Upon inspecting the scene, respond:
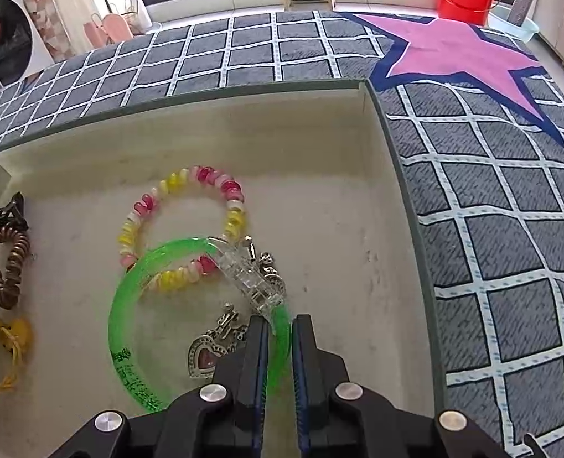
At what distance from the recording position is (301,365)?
9.1 centimetres

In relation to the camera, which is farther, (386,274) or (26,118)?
(26,118)

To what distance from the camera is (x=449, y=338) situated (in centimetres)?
12.9

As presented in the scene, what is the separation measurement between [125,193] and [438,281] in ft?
0.58

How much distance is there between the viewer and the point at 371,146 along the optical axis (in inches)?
6.86

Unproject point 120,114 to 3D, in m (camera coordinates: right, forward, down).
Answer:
(-0.100, 0.188, -0.072)

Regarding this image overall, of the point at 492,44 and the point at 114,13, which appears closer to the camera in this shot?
the point at 492,44

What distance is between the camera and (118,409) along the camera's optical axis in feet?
0.40

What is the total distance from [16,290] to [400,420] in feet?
0.65

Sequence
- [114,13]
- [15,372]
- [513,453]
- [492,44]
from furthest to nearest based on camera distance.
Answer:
[114,13]
[492,44]
[15,372]
[513,453]

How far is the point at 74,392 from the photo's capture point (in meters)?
0.13

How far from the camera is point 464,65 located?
236 millimetres

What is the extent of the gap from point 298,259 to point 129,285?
76mm

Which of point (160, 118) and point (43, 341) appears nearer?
point (43, 341)

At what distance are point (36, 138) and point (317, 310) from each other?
0.23 m

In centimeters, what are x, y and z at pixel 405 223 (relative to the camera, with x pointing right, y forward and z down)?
(4.9, 13.1, -0.2)

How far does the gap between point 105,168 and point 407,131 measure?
7.63 inches

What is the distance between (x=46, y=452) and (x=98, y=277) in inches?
3.91

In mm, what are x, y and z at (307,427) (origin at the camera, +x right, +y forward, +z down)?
(6, 68, 45)

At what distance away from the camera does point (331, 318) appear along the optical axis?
14.0cm

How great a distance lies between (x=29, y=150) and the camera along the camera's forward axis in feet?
0.65

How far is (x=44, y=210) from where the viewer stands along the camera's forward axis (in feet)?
0.62

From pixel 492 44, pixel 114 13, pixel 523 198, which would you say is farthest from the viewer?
pixel 114 13
